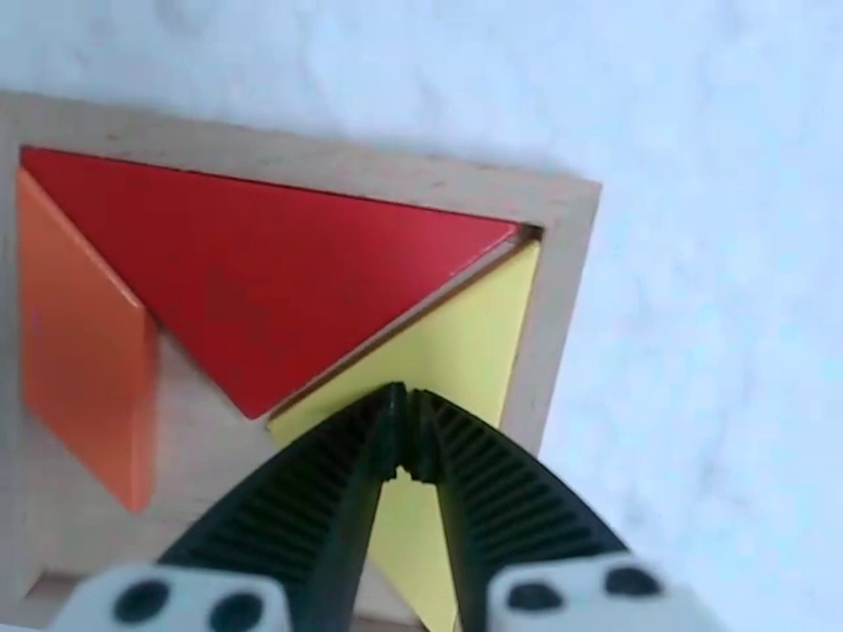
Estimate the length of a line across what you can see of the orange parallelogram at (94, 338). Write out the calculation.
Physical size ~ 2.6 cm
Edges: (22, 340), (156, 338)
Size in pixels = sqrt((156 - 22)**2 + (340 - 338)**2) = 134 px
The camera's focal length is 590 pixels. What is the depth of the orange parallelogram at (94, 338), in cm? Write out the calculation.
Distance = focal length * physical size / size in pixels = 590 * 2.6 / 134 = 11.4 cm
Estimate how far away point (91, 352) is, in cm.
11.8
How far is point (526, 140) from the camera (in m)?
0.11
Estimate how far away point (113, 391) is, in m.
0.12
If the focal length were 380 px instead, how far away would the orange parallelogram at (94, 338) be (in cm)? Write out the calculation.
Distance = focal length * physical size / size in pixels = 380 * 2.6 / 134 = 7.4 cm
